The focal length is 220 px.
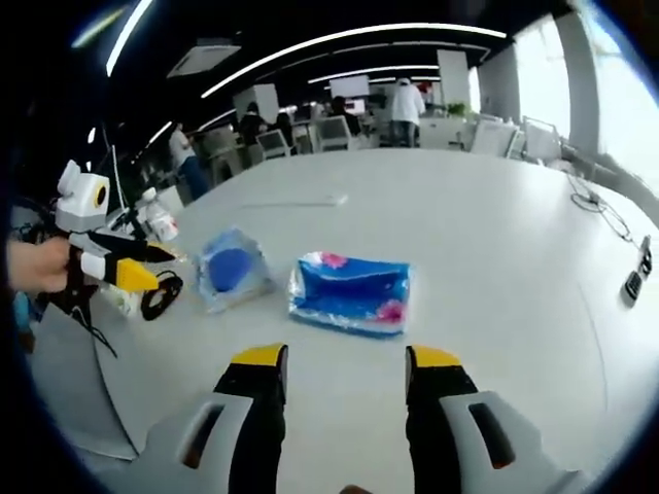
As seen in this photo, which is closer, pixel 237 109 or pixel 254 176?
pixel 254 176

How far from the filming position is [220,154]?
3.874 m

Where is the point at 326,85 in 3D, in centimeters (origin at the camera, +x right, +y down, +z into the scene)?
(-32.3, -363.0, 375.7)

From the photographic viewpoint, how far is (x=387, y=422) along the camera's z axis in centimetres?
13.4

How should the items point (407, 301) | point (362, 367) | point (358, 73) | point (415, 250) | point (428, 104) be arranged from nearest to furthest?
point (362, 367)
point (407, 301)
point (415, 250)
point (358, 73)
point (428, 104)

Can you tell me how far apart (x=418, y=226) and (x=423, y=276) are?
0.119 metres

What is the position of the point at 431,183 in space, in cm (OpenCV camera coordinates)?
(22.9, -17.1, 50.0)

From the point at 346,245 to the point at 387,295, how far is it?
5.13 inches

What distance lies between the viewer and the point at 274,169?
2.988 ft

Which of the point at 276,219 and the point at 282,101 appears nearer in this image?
the point at 276,219

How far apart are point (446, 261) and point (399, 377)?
0.172 metres

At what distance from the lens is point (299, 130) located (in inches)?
132.18

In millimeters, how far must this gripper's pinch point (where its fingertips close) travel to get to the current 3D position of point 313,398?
90

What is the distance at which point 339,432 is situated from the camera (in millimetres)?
132

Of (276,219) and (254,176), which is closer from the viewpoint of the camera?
(276,219)

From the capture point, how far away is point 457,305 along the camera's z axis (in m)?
0.215

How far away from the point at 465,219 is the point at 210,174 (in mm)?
4994

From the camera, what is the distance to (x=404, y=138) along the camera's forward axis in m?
2.463

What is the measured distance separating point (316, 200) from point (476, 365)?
46.1cm

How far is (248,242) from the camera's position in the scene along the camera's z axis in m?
0.369

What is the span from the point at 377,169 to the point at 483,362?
618mm

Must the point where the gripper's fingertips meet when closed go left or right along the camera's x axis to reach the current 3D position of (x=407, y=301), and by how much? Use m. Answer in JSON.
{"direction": "right", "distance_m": 0.059}

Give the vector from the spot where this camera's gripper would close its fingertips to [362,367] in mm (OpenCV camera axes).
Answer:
(8, 53, 53)

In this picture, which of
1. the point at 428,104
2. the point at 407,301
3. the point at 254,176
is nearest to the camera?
the point at 407,301

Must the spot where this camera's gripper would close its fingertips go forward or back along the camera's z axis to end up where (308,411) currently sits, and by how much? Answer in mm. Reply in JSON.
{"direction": "forward", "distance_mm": 23}

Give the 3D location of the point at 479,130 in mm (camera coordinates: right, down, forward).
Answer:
(832, -733, 970)

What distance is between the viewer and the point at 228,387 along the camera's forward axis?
2.48 inches
